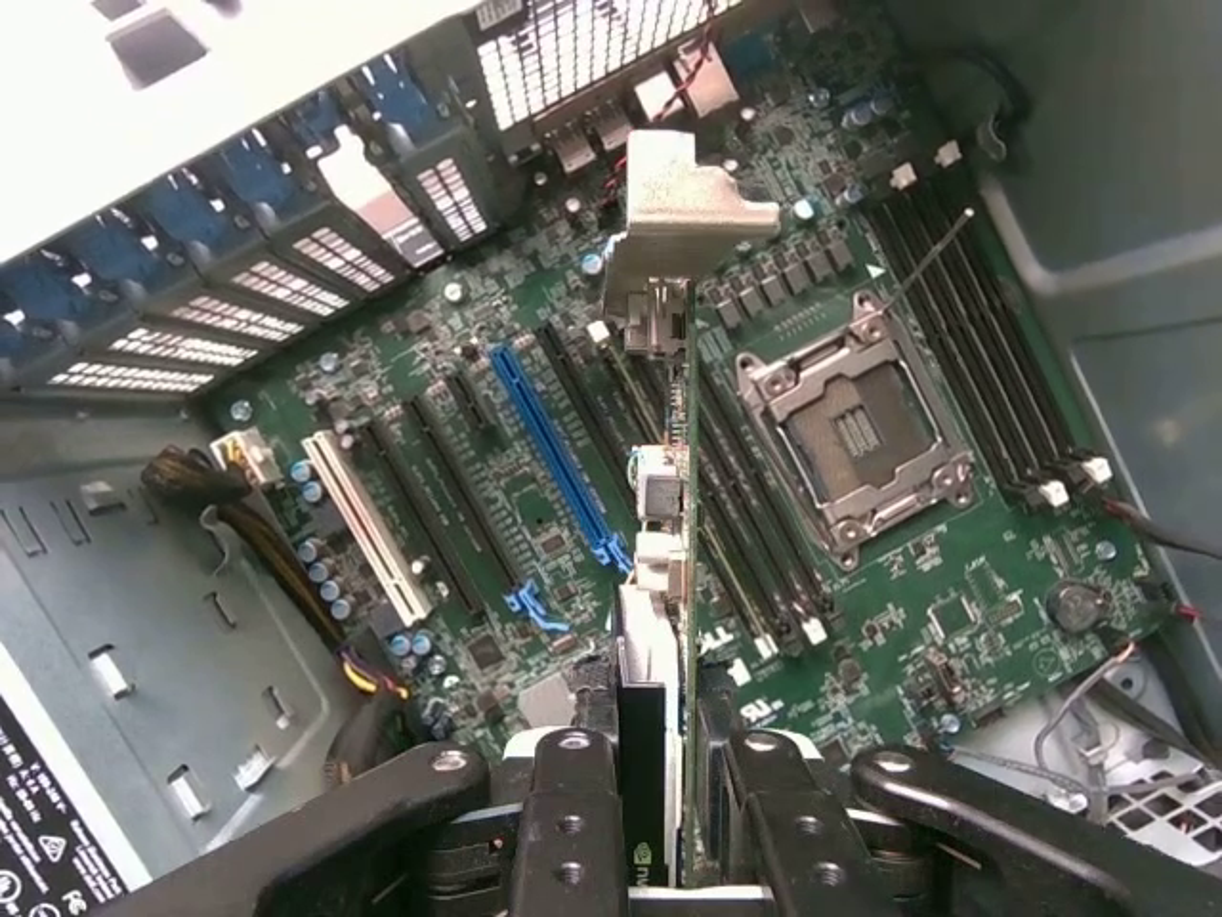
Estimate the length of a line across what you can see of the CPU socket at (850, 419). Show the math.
True size ~ 8.3 cm
Edge pixels: (810, 345), (904, 518)
Size in pixels = sqrt((904 - 810)**2 + (518 - 345)**2) = 197 px
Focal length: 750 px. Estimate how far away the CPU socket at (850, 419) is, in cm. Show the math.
Distance = focal length * true size / size in pixels = 750 * 8.3 / 197 = 31.6 cm
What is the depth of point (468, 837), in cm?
9.7
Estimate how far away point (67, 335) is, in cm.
19.9
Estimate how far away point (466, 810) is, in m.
0.098
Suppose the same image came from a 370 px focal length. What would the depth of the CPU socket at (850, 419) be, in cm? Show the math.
Distance = focal length * true size / size in pixels = 370 * 8.3 / 197 = 15.6 cm
